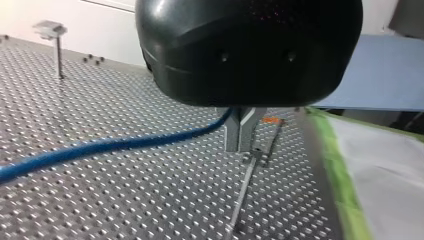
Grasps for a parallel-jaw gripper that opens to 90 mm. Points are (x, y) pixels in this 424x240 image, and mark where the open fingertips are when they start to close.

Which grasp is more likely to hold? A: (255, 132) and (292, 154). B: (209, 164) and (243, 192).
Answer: A

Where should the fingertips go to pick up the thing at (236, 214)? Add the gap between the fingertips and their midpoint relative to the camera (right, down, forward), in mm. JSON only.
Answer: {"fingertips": [[239, 155], [285, 141]], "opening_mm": 78, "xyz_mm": [56, 21, 349]}

